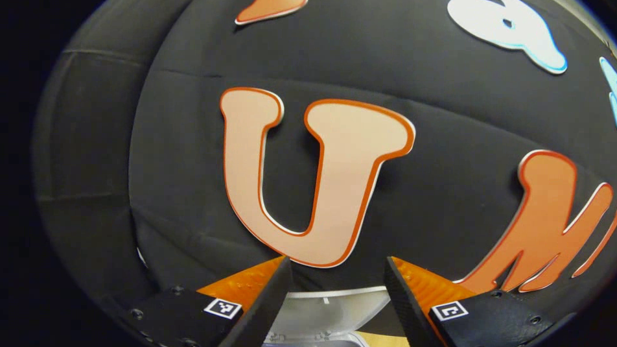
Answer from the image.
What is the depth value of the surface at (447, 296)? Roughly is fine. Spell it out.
seven centimetres

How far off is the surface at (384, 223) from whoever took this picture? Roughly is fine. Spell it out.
twenty-three centimetres

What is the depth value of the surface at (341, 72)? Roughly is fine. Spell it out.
twenty-three centimetres

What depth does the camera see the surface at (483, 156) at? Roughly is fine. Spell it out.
seventeen centimetres

